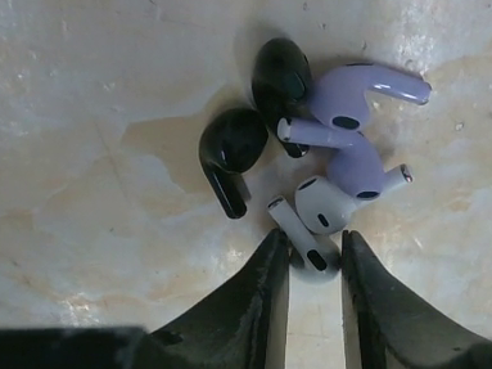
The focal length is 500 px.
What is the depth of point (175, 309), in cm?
16.1
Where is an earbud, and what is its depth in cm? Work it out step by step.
Pixel: (231, 143)
Endpoints: (199, 151), (251, 166)
Apparent size = sqrt((251 - 199)^2 + (166 - 151)^2) = 54 px
Actual size ≈ 1.3 cm
Distance from the camera = focal length * actual size / apparent size = 500 * 1.3 / 54 = 12.0 cm
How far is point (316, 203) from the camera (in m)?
0.135
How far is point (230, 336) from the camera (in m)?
0.075
